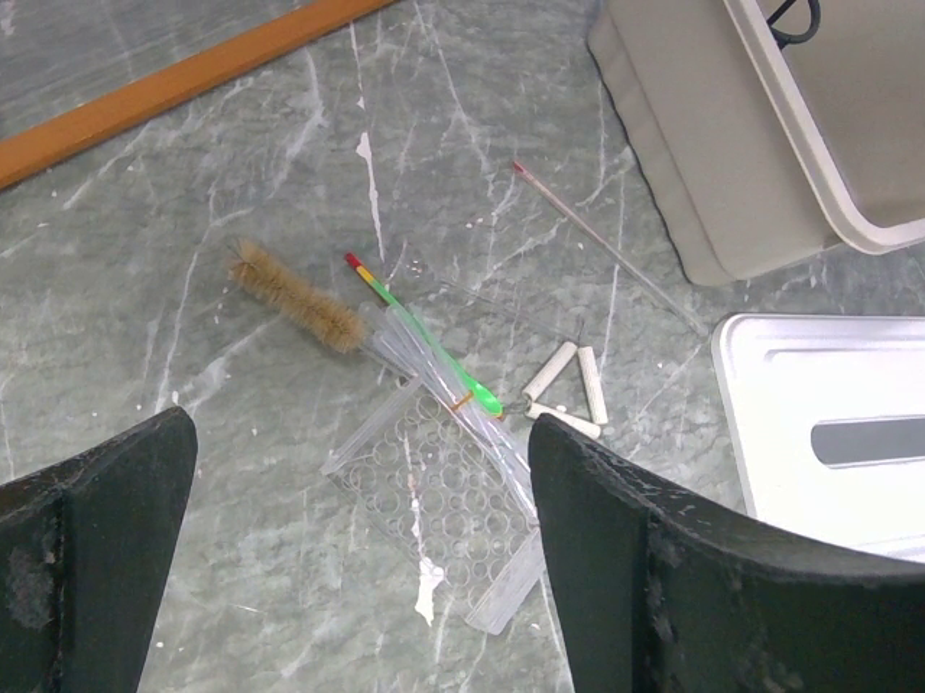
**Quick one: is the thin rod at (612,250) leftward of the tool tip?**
no

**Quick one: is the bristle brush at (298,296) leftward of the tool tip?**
yes

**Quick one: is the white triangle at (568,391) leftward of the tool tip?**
no

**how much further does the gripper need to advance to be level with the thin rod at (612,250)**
approx. 286 millimeters

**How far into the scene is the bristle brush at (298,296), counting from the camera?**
approx. 391 millimeters

